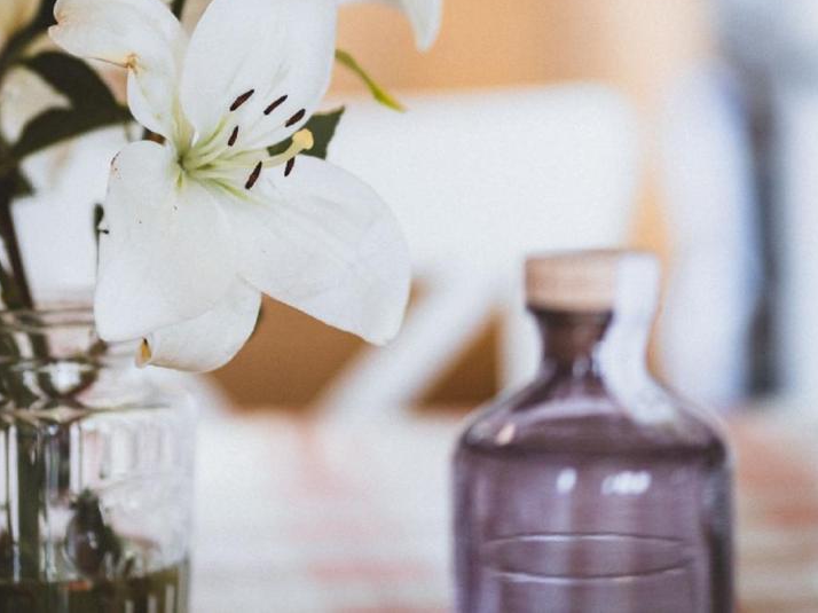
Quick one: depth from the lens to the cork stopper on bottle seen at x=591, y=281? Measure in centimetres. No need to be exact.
87cm
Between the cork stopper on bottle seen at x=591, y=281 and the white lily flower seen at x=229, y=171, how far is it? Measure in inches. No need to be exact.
7in
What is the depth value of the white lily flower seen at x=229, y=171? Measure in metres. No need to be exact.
0.76m
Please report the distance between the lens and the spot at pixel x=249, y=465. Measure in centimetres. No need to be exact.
130cm
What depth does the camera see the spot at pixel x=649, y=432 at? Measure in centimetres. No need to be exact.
88cm
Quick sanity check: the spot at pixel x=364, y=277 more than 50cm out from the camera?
yes
